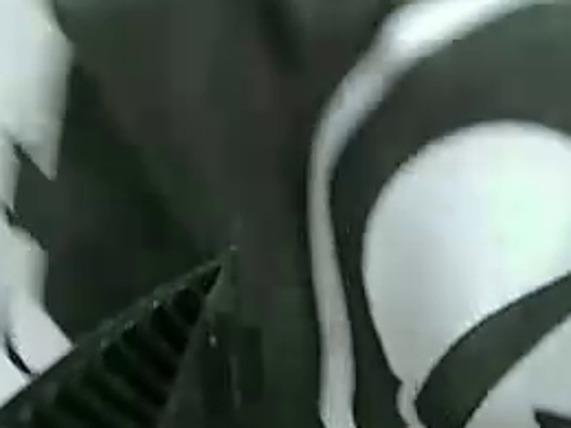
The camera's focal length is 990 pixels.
**Question:** How far is the spot at pixel (154, 409) from me, looking through this camera? Use m. A rough figure will do.
**Answer:** ~0.11 m

**Question:** Which sits closer to the camera, the spot at pixel (36, 415) or the spot at pixel (12, 363), in this frame?
**Answer:** the spot at pixel (36, 415)

**Question:** Depth reading at the spot at pixel (34, 12)? Use m. A rough figure will do.
**Answer:** ~0.28 m

**Question:** Say which is more distant from the camera: the spot at pixel (126, 426) or the spot at pixel (27, 110).
**Answer:** the spot at pixel (27, 110)

